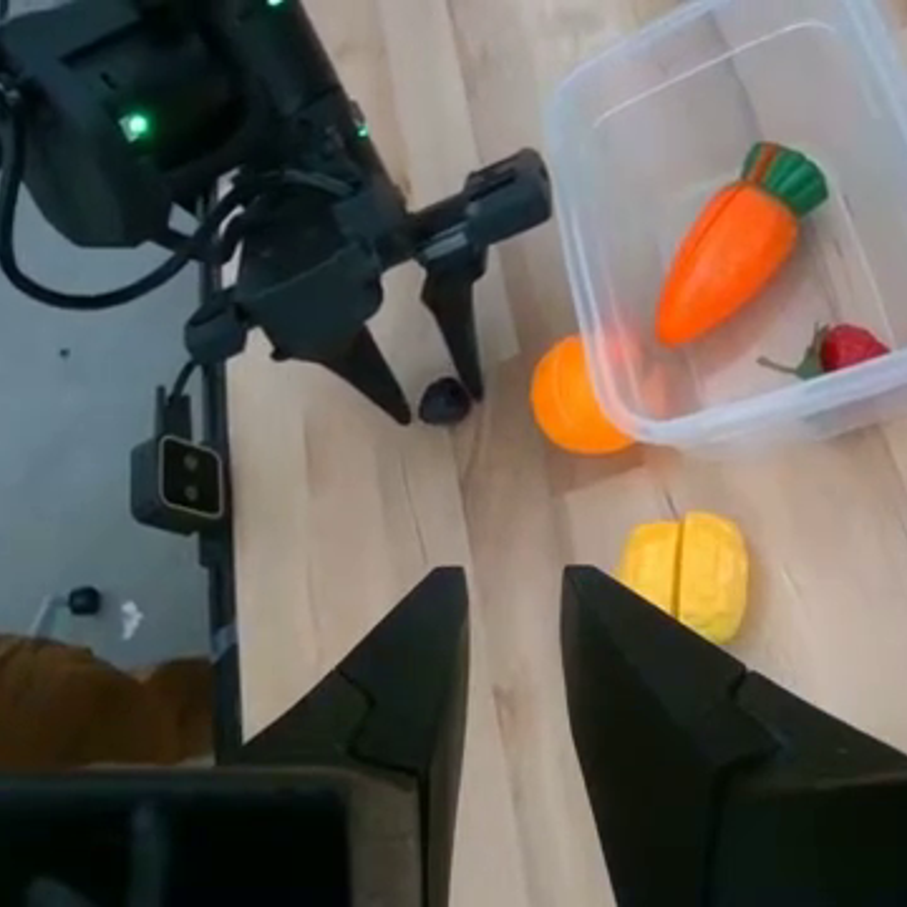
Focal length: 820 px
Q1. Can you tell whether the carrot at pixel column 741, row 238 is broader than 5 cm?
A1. No

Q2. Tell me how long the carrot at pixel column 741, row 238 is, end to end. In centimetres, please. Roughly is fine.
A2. 9 cm

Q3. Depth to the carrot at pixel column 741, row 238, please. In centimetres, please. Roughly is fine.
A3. 33 cm

